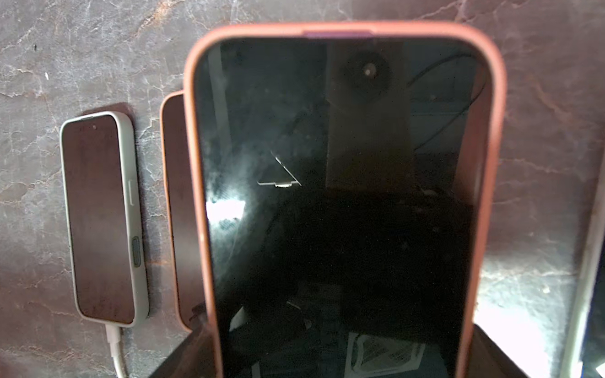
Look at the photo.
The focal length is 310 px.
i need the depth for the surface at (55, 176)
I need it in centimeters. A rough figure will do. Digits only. 30
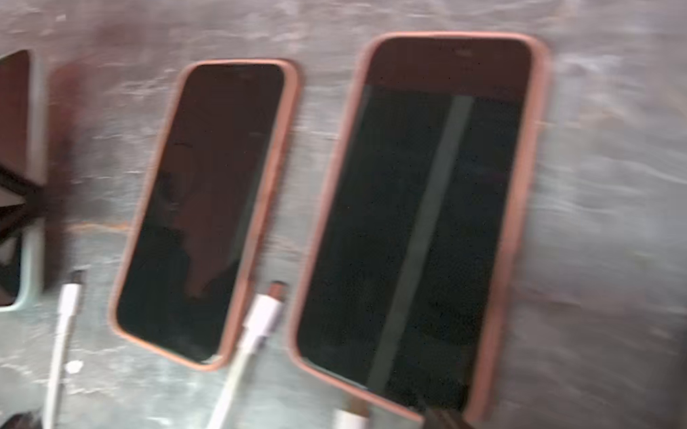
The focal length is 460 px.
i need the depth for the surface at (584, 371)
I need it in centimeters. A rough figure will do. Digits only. 19
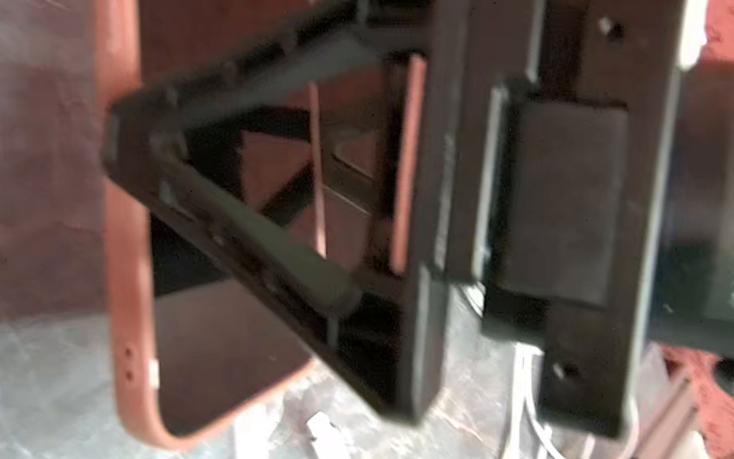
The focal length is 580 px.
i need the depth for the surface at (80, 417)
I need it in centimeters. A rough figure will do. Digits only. 19
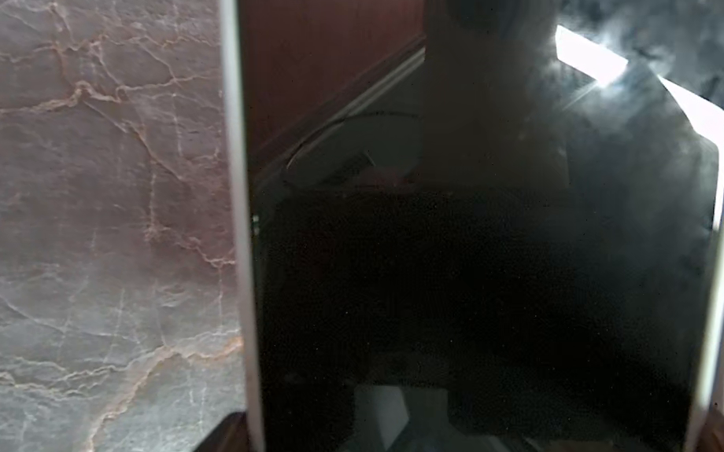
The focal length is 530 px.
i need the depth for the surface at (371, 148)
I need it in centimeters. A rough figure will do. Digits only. 8
